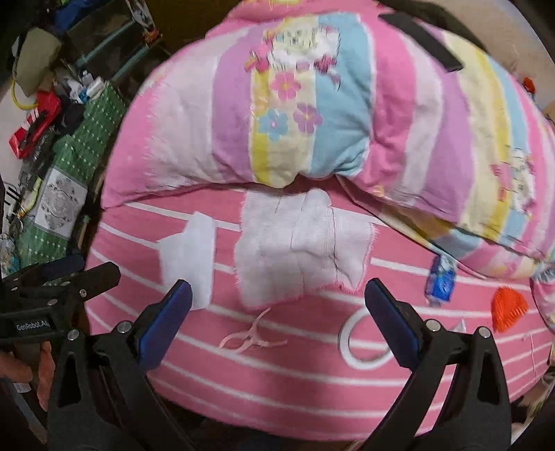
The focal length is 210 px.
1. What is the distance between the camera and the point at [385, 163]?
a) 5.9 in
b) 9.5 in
b
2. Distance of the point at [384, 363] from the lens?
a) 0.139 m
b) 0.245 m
b
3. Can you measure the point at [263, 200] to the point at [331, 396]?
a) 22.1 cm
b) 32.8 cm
b
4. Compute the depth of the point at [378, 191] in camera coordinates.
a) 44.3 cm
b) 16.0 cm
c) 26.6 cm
c
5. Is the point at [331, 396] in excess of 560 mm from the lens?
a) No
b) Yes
a
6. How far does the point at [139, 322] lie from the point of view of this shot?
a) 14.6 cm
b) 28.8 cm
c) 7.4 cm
c
